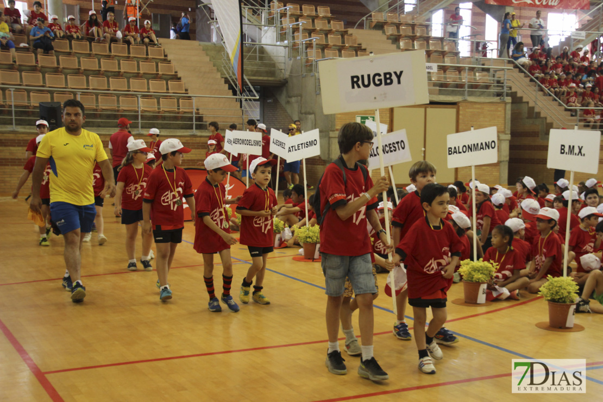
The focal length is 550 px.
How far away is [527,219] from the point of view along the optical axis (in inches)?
358

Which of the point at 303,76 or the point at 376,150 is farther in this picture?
the point at 303,76

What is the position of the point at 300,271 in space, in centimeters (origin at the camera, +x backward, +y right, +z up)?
(-840, -1, -109)

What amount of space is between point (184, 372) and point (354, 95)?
8.99 feet

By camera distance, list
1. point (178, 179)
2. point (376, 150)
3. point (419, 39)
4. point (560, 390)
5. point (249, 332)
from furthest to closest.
point (419, 39)
point (376, 150)
point (178, 179)
point (249, 332)
point (560, 390)

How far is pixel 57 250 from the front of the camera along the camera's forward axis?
9.56 m

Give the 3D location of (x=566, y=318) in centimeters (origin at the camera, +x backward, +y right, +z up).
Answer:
(-572, 277, -123)

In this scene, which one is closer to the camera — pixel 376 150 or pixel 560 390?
pixel 560 390

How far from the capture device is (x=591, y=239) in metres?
7.50

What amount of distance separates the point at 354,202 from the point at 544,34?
86.6 ft

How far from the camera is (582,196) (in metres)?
10.8

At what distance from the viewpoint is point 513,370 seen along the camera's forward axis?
456 centimetres

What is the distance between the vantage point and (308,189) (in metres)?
17.9

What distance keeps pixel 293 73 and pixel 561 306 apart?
1609 cm

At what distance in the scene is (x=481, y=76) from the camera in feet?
69.2

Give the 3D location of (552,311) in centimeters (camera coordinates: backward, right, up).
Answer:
(-576, 264, -116)

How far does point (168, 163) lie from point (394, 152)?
3112mm

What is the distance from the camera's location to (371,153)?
8.01m

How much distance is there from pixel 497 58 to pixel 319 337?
696 inches

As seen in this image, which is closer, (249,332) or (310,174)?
(249,332)

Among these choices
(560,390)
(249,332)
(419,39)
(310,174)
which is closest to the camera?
(560,390)

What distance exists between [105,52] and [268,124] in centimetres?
724

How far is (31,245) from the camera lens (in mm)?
9891
